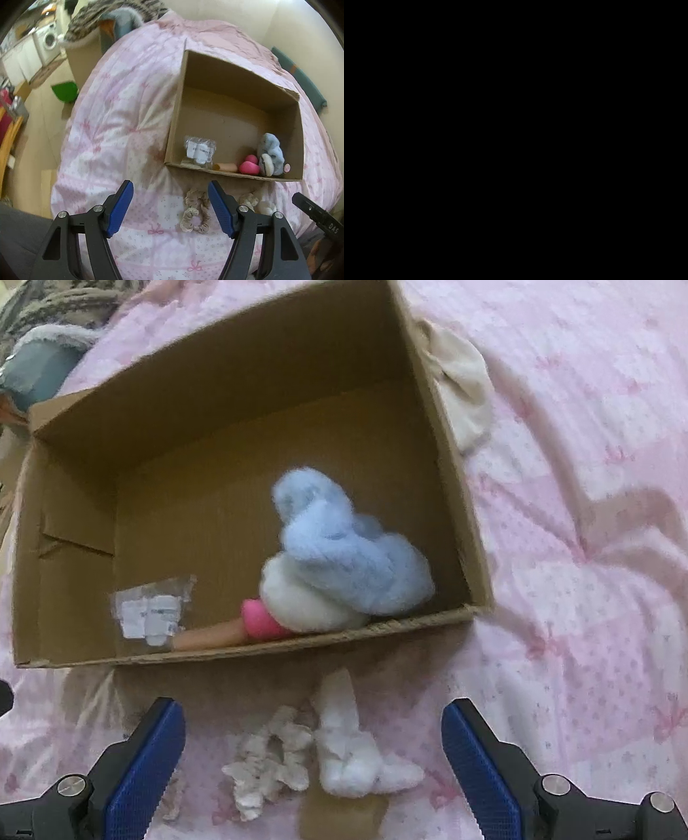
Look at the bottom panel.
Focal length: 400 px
**Camera distance of the cream cloth at [461, 397]? A rough figure will do. Reply in plain English.**
It's 30 centimeters away.

**Quick one: how much further out is the point at [97, 561] than the cream scrunchie at [268, 758]? A rough figure will do. Reply in plain English.**
By about 10 centimeters.

**Which object lies further away from the lens, the blue-and-white plush toy at [353, 557] or the point at [363, 320]? Reply in plain English.**
Probably the point at [363, 320].

**Out of the open cardboard box at [71, 551] and the point at [632, 699], which is closer in? Reply in plain English.**
The point at [632, 699] is nearer the lens.

**Could you tell me how far apart the cream scrunchie at [268, 758] and the point at [253, 641] really are? A rough figure will do. Reply in plain English.**
Estimated: 7 centimeters.

**Tell me the distance from the camera to the point at [99, 418]. A rough figure will do. Reply in plain English.**
That's 25 centimeters.

